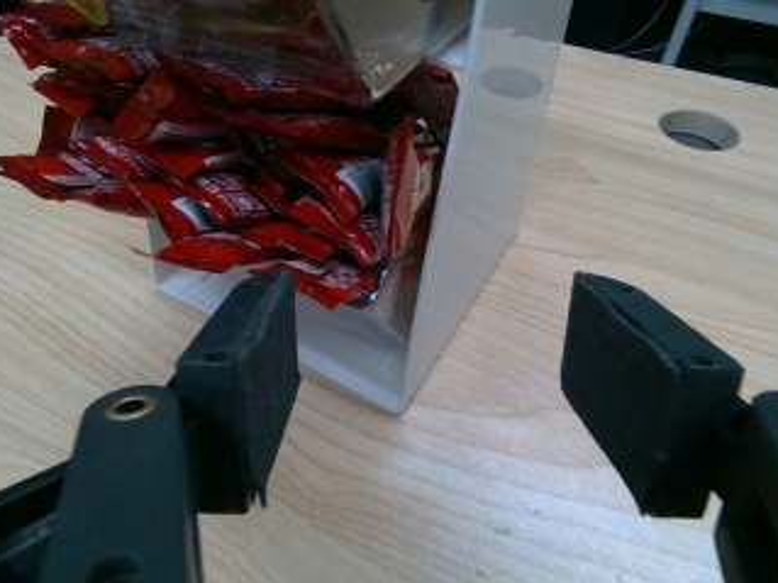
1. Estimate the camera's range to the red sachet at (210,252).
140mm
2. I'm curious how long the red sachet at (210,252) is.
29mm
